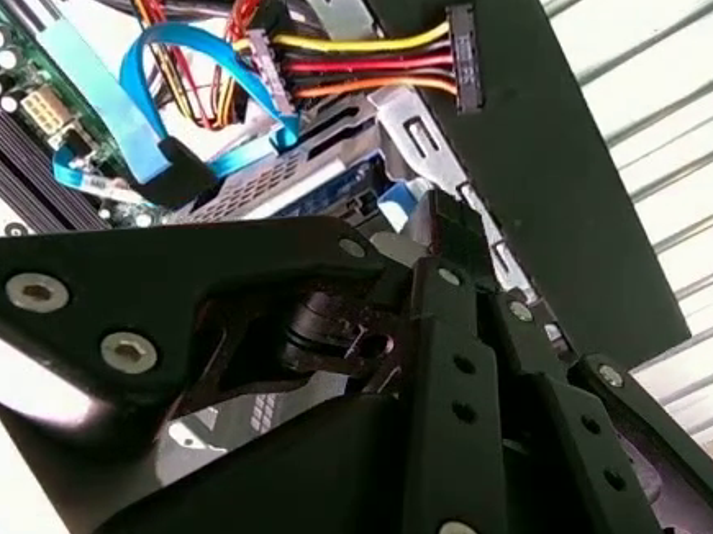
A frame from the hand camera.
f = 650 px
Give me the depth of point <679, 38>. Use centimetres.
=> roughly 32.3 cm
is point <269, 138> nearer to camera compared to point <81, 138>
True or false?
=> true
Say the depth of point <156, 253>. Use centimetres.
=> roughly 9.0 cm
